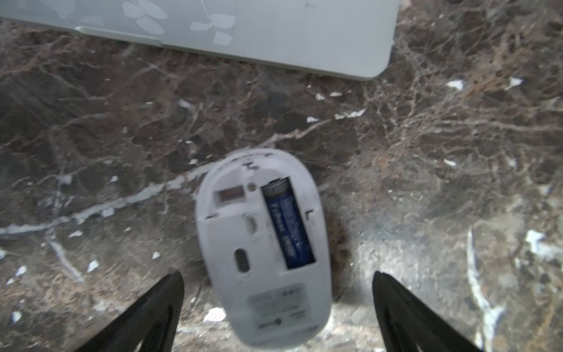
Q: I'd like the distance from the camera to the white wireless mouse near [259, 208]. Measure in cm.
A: About 9.0 centimeters.
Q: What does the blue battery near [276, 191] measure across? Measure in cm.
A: About 1.3 centimeters.
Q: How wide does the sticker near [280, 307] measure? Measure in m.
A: About 0.026 meters.
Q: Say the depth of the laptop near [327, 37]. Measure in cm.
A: About 11.0 centimeters.
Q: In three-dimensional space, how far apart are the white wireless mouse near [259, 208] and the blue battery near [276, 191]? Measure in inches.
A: About 0.4 inches.
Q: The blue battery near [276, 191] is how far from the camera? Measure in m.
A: About 0.091 meters.
